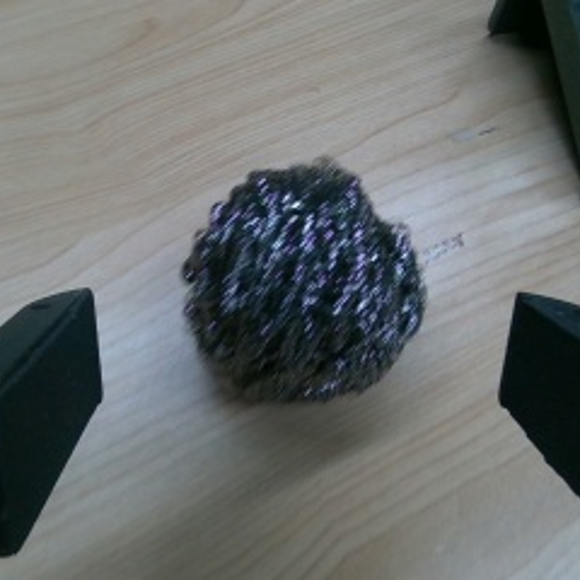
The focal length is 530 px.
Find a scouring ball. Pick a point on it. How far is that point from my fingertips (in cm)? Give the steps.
Where the fingertips would meet: pixel (296, 325), depth ≈ 11.4 cm
Scouring ball: pixel (303, 271), depth ≈ 11.3 cm
Forward = object depth − fingertip depth = 11.3 − 11.4 = -0.1 cm
Right of the fingertips ≈ 0.2 cm
Down from the fingertips ≈ -1.1 cm
Total distance = √(forward² + right² + down²) = √((-0.1)² + 0.2² + (-1.1)²) = 1.1 cm
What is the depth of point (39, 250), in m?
0.173
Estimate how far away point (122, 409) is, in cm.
15.1
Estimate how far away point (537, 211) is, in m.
0.182
